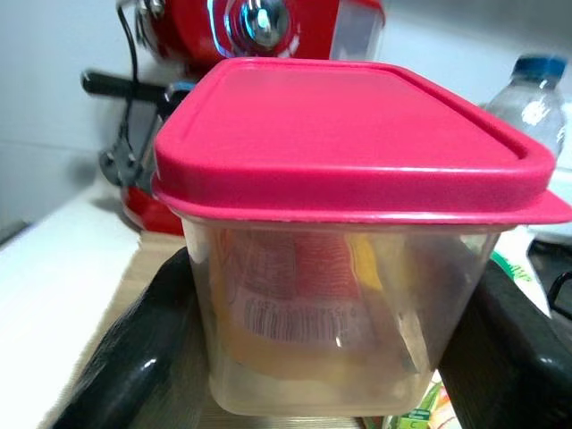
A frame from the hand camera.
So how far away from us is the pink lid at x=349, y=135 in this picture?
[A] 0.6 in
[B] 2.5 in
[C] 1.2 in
[B]

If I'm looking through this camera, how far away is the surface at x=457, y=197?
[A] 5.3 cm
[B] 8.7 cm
[A]

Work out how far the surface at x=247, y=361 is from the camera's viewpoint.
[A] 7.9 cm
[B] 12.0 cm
[A]

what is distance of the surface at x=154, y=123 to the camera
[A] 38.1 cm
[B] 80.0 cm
[A]

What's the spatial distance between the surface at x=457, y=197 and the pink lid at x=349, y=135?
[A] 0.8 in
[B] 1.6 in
[A]

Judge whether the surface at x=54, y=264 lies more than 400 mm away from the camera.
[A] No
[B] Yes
[A]

